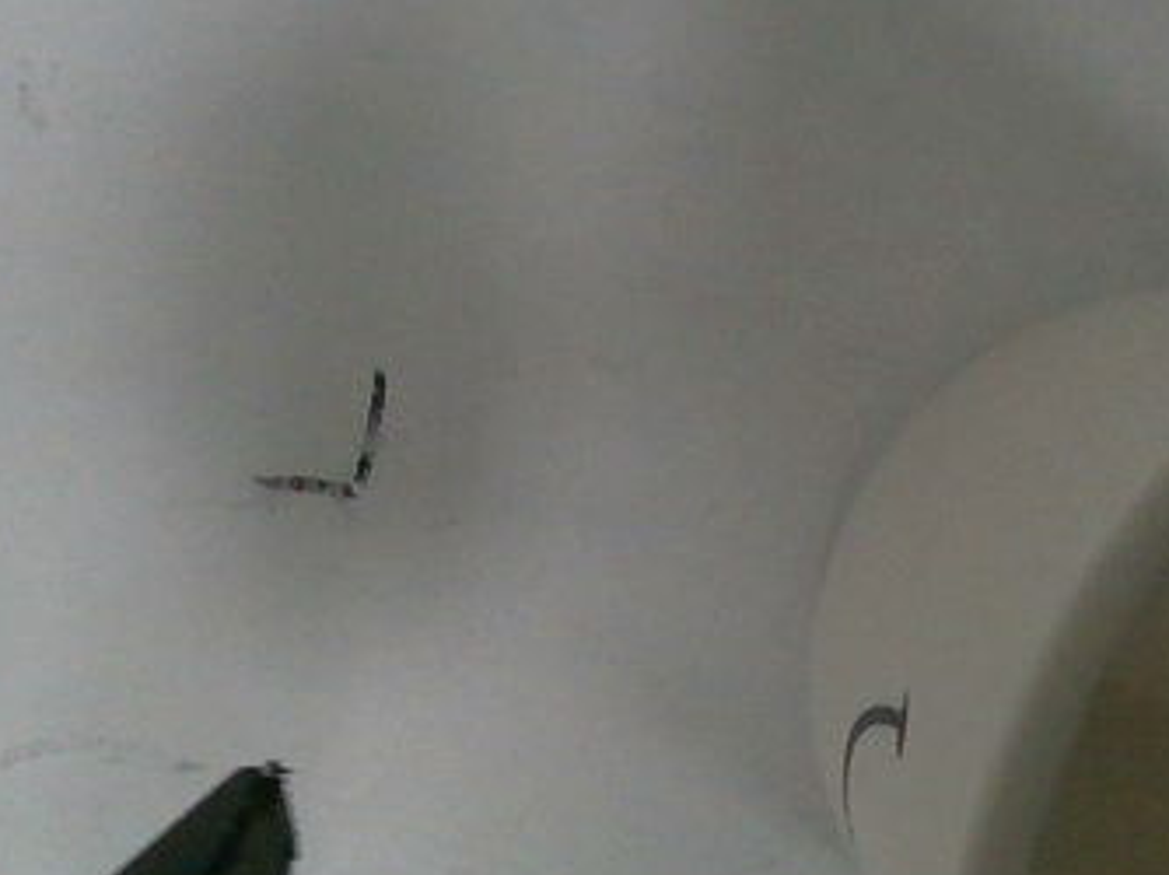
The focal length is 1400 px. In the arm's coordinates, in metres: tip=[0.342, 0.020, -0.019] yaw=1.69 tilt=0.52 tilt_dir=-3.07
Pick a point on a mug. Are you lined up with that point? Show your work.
Mug: at (1051, 656)
Where the gripper would land: (687, 647)
Offset right in the picture ~ 0.015 m
Offset up in the picture ~ 0.010 m
Picture right, in the arm's axes = (cos(yaw), sin(yaw)) = (cos(1.69), sin(1.69)) = (-0.119, 0.993)
Picture up, in the arm's axes = (-sin(yaw), cos(yaw)) = (-0.993, -0.119)
Move = offset right * picture right + offset up * picture up = 0.015 * (-0.119, 0.993) + 0.010 * (-0.993, -0.119) = (-0.012, 0.014) m
Goal = tip + move = (0.342, 0.020) + (-0.012, 0.014) = (0.330, 0.034) m
Distance to move = sqrt((-0.012)**2 + 0.014**2) = 0.018 m
Lined up (within 0.02 m)? 0.018 < 0.02, so yes
